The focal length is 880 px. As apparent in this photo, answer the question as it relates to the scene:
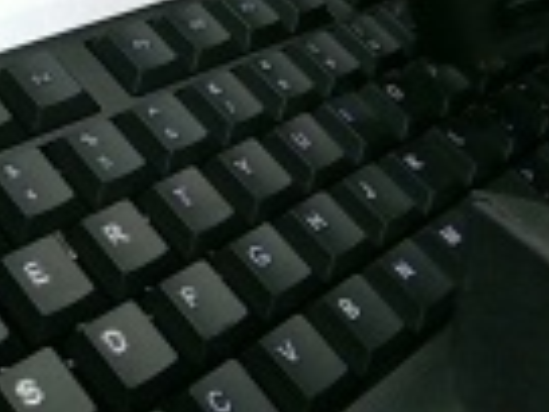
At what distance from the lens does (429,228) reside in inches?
8.12

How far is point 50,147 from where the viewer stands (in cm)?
17.7

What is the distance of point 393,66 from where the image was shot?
246 millimetres

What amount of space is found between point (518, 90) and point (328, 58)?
5.9 centimetres

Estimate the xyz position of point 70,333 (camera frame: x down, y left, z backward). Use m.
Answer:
(0.023, 0.037, -0.156)

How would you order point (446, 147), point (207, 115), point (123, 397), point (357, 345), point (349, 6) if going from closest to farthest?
point (123, 397)
point (357, 345)
point (207, 115)
point (446, 147)
point (349, 6)

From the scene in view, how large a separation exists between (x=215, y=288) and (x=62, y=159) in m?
0.042

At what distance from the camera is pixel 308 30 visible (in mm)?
242

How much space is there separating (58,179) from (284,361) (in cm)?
5.6

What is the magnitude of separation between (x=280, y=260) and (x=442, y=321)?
0.040 meters

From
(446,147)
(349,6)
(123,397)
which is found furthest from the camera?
(349,6)

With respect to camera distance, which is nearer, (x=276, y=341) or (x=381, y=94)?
(x=276, y=341)

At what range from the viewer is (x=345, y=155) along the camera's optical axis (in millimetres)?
210

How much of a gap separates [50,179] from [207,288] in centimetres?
3.7

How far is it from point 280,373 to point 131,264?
3.4 cm

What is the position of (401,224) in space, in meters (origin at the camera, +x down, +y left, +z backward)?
(0.004, -0.027, -0.205)

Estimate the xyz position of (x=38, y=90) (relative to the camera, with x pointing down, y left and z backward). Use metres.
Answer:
(-0.024, 0.050, -0.181)

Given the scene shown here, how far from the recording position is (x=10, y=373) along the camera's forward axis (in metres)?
0.141

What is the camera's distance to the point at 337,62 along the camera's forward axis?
0.752 ft

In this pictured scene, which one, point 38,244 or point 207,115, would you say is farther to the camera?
point 207,115

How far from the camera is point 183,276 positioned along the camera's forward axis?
6.62 inches

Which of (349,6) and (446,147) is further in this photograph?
(349,6)

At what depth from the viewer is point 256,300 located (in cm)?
17.5
